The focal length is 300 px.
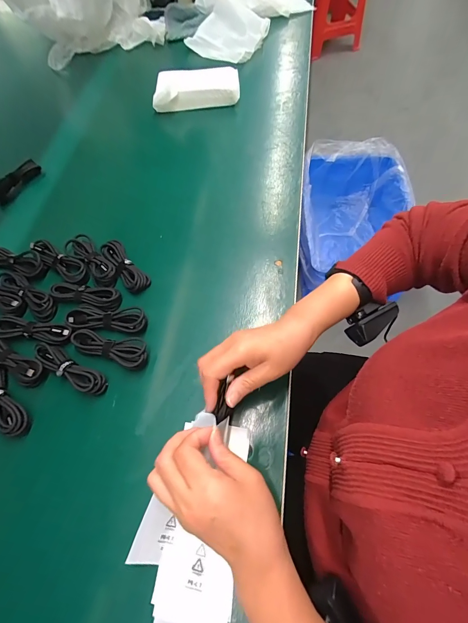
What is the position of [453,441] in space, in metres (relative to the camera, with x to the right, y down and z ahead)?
(0.133, 0.079, 0.185)

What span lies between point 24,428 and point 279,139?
646 mm

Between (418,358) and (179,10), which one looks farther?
(179,10)

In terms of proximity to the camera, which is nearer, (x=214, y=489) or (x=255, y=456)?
(x=214, y=489)

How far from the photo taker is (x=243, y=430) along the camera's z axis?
35.8cm

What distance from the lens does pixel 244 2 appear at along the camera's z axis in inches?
30.74

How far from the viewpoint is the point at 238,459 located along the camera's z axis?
0.278m

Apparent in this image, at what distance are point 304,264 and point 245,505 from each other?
1075 millimetres

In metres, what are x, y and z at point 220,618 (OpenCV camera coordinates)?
(-0.013, 0.290, 0.287)

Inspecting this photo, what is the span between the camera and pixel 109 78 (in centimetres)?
83.7

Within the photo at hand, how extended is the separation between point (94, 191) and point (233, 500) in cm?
56.6

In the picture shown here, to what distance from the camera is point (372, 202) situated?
151.1 cm

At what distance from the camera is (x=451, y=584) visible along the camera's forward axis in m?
0.153

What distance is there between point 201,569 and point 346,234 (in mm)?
1463

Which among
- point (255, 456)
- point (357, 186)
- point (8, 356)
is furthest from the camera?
point (357, 186)

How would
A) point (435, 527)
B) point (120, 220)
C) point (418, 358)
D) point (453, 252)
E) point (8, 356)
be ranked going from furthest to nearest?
point (120, 220)
point (8, 356)
point (453, 252)
point (418, 358)
point (435, 527)

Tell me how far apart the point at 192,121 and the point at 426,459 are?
730 mm

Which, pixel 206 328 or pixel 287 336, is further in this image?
pixel 206 328

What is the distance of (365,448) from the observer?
0.225 meters

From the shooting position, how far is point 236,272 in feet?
1.571

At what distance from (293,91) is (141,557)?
0.867 m

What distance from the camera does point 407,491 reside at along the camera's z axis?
18.6cm

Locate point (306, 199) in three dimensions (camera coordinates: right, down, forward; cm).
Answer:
(29.2, -45.2, 123.3)
